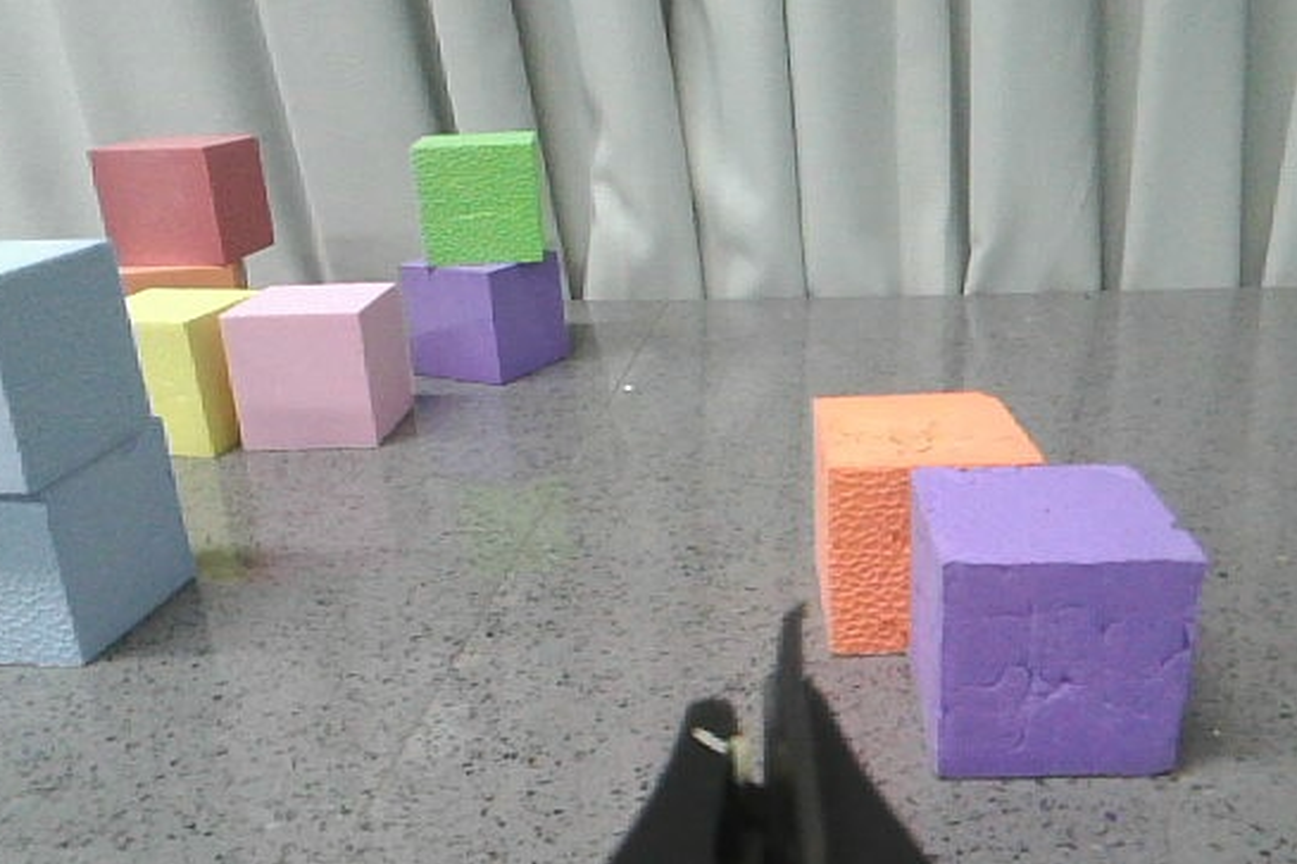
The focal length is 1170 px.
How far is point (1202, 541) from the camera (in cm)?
40.6
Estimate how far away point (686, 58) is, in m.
0.747
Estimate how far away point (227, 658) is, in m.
0.354
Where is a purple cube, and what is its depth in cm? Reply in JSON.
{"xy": [1060, 574], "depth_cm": 26.4}
